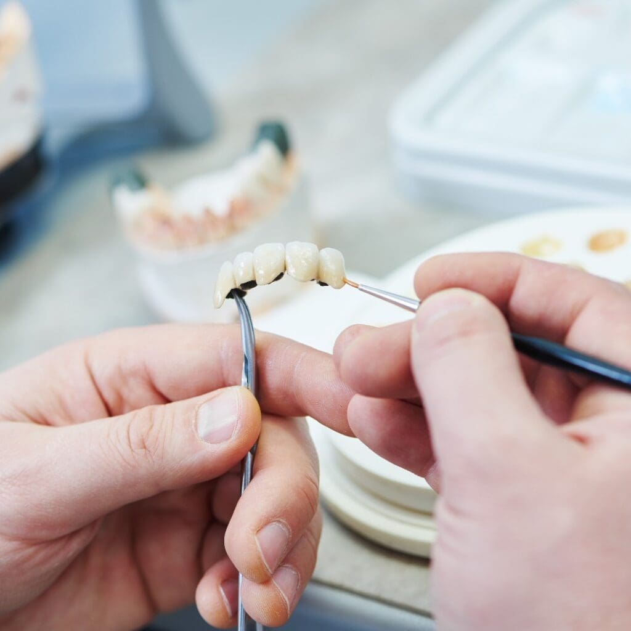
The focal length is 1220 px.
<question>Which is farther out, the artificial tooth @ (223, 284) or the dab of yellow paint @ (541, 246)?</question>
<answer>the dab of yellow paint</answer>
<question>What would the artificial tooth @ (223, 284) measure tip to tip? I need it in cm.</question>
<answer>1.3 centimetres</answer>
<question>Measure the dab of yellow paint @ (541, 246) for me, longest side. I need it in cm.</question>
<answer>1.4 centimetres</answer>
